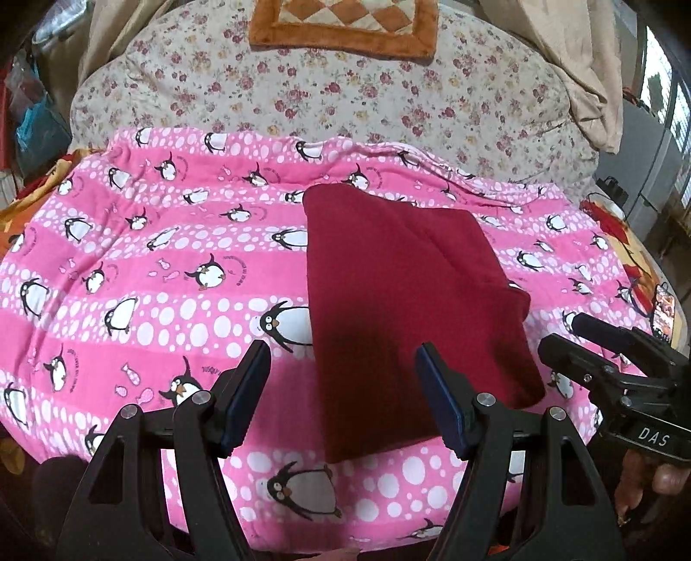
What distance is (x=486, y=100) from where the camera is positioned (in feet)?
1.504

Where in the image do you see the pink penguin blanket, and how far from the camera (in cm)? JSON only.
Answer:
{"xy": [130, 281], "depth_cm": 24.6}

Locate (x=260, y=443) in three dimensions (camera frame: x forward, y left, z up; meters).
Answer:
(0.167, 0.061, -0.121)

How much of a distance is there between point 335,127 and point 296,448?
0.514 metres

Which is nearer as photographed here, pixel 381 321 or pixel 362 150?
pixel 381 321

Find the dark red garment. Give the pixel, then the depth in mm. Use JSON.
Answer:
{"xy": [410, 302], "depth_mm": 201}

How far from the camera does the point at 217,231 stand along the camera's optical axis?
1.095ft

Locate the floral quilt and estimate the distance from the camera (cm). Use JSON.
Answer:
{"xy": [346, 99], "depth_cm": 44.1}

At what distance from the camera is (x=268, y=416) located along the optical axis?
181 millimetres

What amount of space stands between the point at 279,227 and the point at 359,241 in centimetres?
16.3

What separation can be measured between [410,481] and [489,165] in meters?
0.620

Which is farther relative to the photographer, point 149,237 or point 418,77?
point 418,77

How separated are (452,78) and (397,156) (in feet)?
0.859

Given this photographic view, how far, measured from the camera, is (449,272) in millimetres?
225

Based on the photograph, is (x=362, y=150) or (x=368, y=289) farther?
(x=362, y=150)

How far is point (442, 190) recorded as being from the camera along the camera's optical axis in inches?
19.49

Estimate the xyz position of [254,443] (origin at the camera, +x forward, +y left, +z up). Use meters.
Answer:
(0.166, 0.066, -0.121)

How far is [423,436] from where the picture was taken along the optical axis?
0.146 meters

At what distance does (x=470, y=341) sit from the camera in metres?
0.182

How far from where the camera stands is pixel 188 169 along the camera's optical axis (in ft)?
1.376
